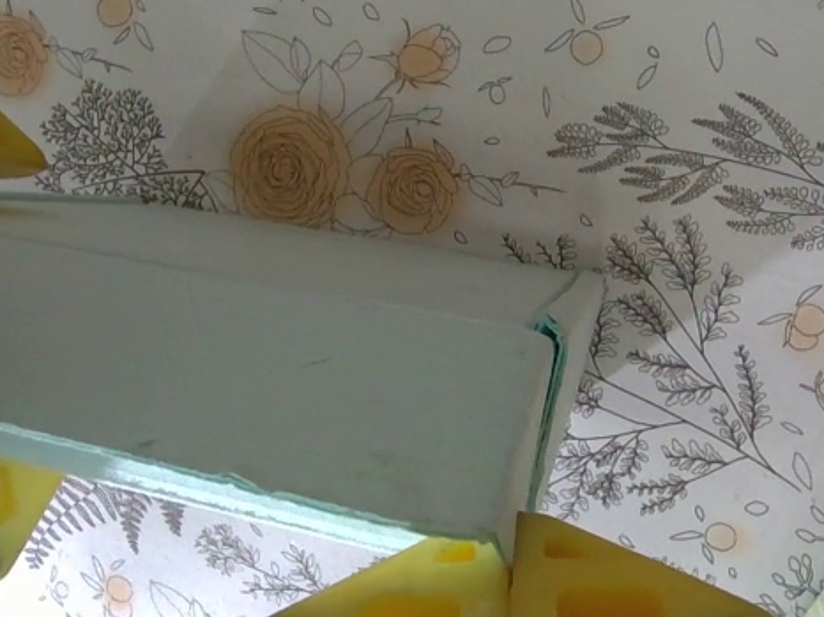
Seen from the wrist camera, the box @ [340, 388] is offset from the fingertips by 22 mm left.
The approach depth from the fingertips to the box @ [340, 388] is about 6 mm.
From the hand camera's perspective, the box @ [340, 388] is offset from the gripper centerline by 23 mm up.
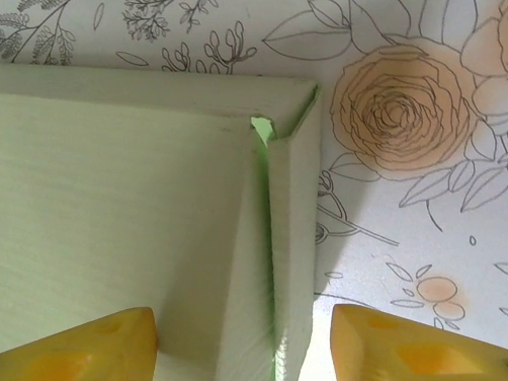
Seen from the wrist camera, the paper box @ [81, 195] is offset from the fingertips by 42 mm left.
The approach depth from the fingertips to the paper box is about 21 mm.
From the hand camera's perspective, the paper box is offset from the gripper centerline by 24 mm up.
